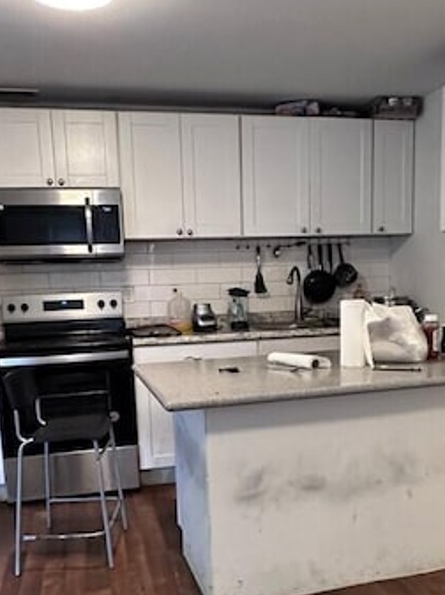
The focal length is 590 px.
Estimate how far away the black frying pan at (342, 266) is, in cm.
433.2
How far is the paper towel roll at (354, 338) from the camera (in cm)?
253.4
